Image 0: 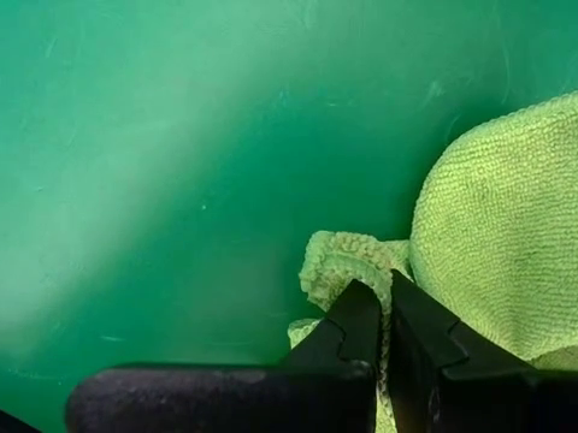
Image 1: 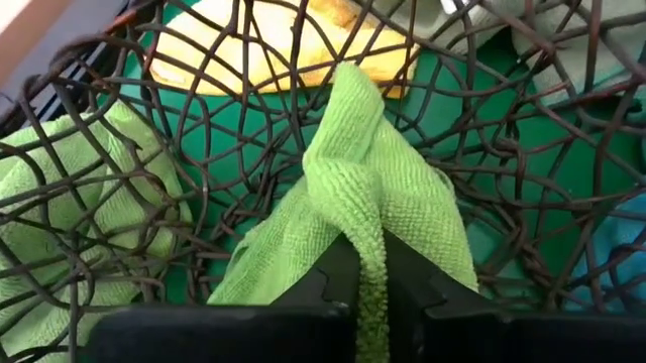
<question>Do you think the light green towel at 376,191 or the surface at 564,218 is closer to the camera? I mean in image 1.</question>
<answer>That would be the light green towel at 376,191.</answer>
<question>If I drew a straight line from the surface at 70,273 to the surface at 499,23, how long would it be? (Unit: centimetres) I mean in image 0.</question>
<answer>Straight line: 19.6 centimeters.</answer>
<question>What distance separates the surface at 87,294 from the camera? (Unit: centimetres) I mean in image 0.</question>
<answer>Maybe 15.8 centimeters.</answer>
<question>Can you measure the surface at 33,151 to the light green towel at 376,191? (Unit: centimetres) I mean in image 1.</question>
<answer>About 15.3 centimeters apart.</answer>
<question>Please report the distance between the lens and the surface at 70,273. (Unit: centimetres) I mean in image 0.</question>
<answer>It's roughly 15.6 centimeters from the lens.</answer>
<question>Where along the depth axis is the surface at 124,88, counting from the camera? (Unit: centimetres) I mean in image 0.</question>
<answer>14.4 centimeters, roughly.</answer>
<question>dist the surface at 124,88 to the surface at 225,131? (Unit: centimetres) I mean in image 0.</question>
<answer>About 3.7 centimeters, straight-line.</answer>
